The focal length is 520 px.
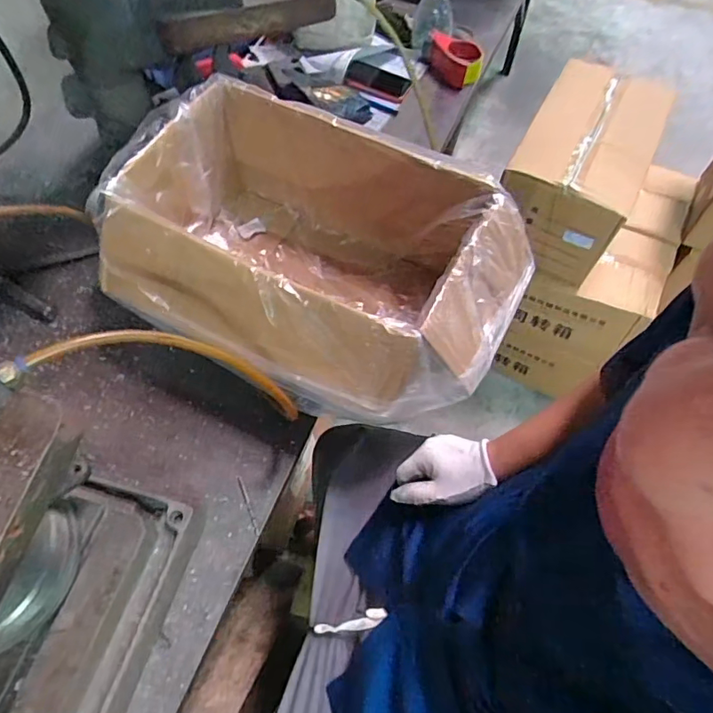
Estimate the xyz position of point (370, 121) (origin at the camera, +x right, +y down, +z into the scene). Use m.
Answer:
(0.027, -0.465, 1.037)

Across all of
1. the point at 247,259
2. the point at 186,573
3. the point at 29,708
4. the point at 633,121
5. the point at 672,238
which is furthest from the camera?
the point at 672,238

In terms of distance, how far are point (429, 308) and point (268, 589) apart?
0.734m

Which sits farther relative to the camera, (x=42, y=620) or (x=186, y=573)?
(x=186, y=573)

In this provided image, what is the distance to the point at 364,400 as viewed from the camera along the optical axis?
23.94 inches

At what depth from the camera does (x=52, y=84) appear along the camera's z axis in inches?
46.97

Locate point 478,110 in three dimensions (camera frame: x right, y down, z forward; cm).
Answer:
(45.5, -91.5, 195.0)

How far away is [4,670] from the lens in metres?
0.533

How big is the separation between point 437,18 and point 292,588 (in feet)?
4.463

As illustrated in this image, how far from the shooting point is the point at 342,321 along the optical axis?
0.583 m

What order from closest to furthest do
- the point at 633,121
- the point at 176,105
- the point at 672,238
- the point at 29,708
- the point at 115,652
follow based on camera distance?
the point at 29,708, the point at 115,652, the point at 176,105, the point at 633,121, the point at 672,238

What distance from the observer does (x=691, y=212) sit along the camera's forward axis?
1.189m

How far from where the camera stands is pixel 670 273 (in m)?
1.156

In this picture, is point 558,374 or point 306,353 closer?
point 306,353

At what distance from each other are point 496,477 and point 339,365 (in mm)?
213

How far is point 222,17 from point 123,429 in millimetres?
591

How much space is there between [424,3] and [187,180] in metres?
0.820

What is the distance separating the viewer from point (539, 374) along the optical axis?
1406 millimetres

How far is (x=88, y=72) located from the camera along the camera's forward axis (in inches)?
32.75

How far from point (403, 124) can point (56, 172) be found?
683 mm

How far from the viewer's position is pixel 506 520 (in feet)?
1.378

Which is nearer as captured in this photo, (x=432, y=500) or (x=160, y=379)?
(x=432, y=500)

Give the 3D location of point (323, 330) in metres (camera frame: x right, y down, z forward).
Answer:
(-0.038, -0.030, 0.594)
